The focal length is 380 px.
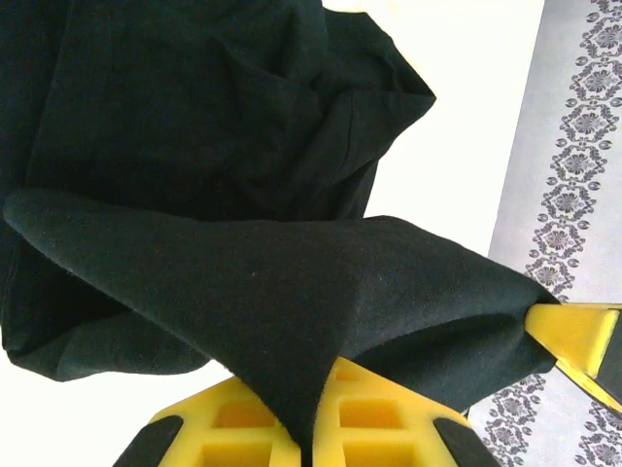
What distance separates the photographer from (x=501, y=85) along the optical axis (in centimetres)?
49.9

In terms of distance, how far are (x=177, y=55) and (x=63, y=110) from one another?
0.065 meters

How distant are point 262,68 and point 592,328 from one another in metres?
0.230

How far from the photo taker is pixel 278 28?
0.236 metres

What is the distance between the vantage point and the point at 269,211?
0.257 metres

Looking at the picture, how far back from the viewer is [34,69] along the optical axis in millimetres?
167

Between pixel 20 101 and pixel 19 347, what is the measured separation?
11.5cm

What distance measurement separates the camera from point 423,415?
64 millimetres

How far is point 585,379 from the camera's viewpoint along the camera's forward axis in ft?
0.636

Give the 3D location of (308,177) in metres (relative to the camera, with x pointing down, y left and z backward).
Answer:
(-0.042, -0.003, -0.272)

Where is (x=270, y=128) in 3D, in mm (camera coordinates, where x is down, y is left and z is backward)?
(-69, 22, -245)

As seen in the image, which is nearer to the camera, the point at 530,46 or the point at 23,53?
the point at 23,53

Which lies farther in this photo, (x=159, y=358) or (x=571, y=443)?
(x=571, y=443)

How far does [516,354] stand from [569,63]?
56.4cm

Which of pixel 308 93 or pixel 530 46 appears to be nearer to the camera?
pixel 308 93

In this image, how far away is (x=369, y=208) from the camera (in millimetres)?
365

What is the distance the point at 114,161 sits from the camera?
19.6 cm
